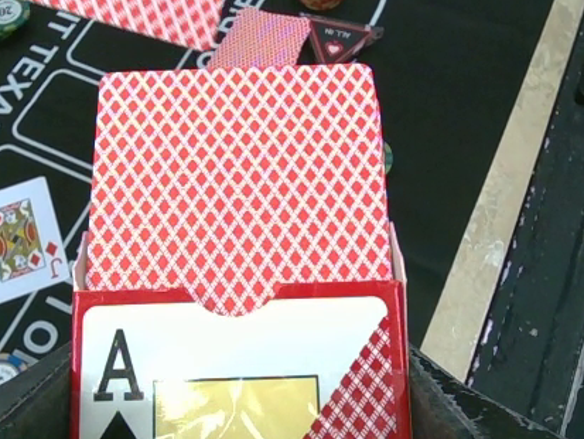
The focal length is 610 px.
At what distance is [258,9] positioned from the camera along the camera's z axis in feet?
1.701

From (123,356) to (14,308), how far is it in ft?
1.113

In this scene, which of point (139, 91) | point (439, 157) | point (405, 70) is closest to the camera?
point (139, 91)

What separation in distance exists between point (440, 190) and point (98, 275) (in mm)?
365

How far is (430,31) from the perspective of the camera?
513mm

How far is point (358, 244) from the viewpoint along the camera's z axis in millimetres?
121

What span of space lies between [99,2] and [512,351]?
348mm

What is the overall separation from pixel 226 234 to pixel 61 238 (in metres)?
0.346

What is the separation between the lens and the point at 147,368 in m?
0.110

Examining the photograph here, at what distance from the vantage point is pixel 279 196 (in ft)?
0.410

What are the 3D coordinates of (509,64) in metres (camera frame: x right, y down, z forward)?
(0.175, -0.125, 0.500)

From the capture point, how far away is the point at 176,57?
1.642 ft

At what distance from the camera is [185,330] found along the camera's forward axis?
11.3 cm

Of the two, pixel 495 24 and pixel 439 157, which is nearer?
pixel 439 157

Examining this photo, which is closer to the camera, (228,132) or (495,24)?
(228,132)

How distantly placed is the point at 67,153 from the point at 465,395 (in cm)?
41.8

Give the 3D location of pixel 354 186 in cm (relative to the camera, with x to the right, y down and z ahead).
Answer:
(1.3, -0.7, 12.6)

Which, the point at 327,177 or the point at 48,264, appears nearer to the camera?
the point at 327,177

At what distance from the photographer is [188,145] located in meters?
0.130

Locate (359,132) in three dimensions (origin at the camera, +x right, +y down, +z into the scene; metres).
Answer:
(0.014, -0.018, 0.132)

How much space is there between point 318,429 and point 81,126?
1.365 ft

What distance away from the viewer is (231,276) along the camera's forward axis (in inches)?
4.63

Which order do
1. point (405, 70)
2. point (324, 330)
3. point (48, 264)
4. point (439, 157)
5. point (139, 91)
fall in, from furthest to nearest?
point (405, 70)
point (439, 157)
point (48, 264)
point (139, 91)
point (324, 330)
